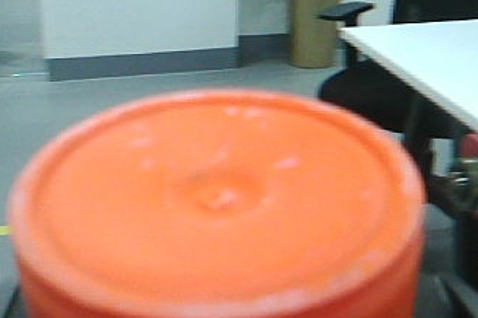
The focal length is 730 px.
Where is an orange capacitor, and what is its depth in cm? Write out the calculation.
Pixel: (217, 242)
Edge pixels: (24, 295), (412, 295)
Apparent size = 412 − 24 = 388 px
Real size ≈ 4.2 cm
Distance = focal length × real size ÷ apparent size = 730 × 4.2 ÷ 388 = 7.9 cm
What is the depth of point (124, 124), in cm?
9.5
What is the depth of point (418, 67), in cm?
134.1
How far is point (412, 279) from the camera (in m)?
0.078
